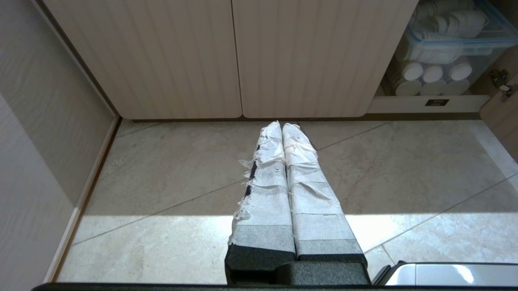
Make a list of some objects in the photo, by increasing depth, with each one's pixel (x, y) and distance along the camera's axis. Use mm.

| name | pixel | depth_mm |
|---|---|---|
| beige wooden cabinet | [56, 130] | 691 |
| beige wooden cabinet | [153, 59] | 713 |
| beige wooden cabinet | [485, 52] | 752 |
| clear plastic container | [441, 32] | 799 |

